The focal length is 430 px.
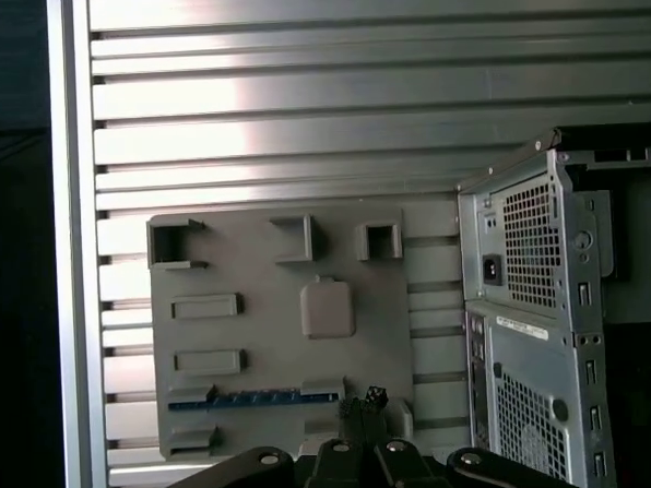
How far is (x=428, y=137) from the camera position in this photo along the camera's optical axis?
15.03 inches

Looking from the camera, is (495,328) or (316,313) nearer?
(316,313)

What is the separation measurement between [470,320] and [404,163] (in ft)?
0.479

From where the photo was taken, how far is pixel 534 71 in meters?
0.384

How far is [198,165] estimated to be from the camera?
380 mm

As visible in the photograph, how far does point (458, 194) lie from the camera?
37.0 cm

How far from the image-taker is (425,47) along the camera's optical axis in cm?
38.5

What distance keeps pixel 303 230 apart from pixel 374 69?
157 millimetres

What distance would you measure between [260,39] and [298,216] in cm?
17.2

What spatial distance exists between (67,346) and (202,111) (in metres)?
0.235

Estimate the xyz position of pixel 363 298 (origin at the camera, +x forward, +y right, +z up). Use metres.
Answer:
(0.371, 0.032, -0.047)

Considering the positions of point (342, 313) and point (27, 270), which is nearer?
point (342, 313)

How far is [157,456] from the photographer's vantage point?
37.0 cm

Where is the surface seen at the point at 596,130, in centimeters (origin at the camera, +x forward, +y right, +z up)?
(21.2, 13.5, 5.7)

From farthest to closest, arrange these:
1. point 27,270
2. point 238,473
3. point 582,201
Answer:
1. point 27,270
2. point 582,201
3. point 238,473

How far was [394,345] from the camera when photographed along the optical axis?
369mm

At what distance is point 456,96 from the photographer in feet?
1.257
